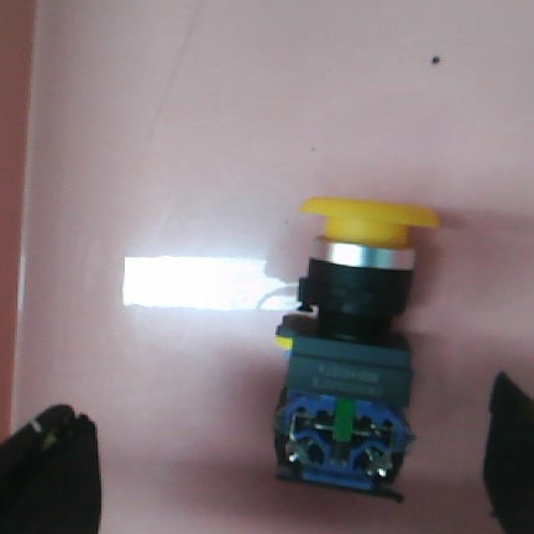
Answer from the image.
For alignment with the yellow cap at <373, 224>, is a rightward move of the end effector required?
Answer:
Yes
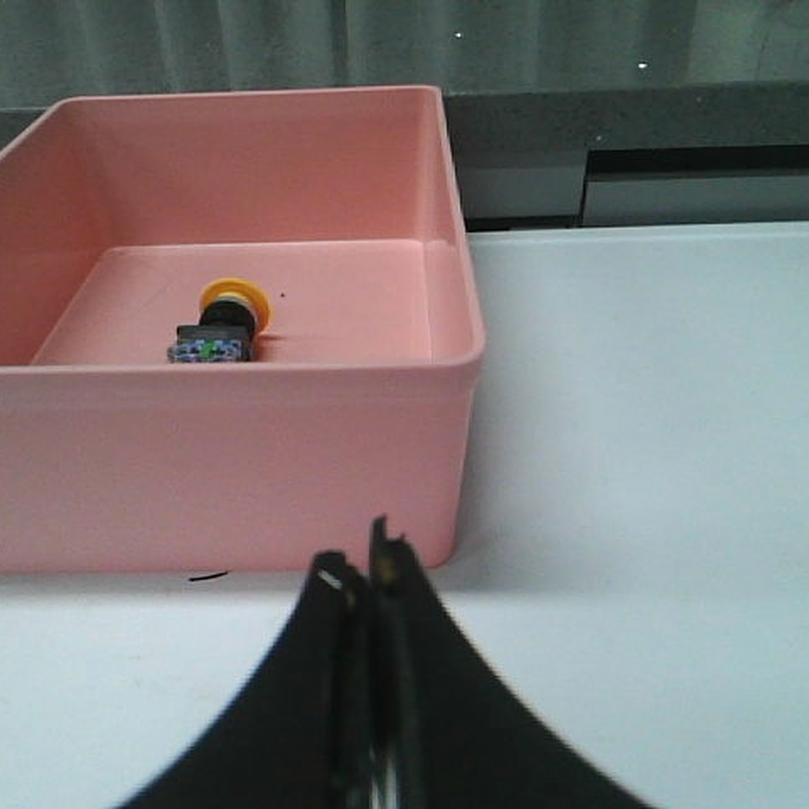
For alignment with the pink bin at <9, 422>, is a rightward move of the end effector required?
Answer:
No
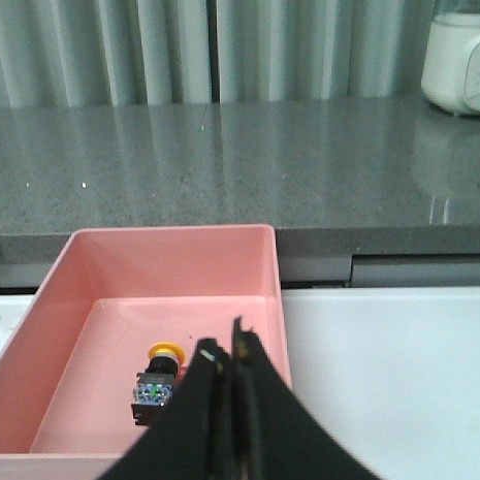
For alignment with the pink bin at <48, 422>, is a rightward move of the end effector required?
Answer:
No
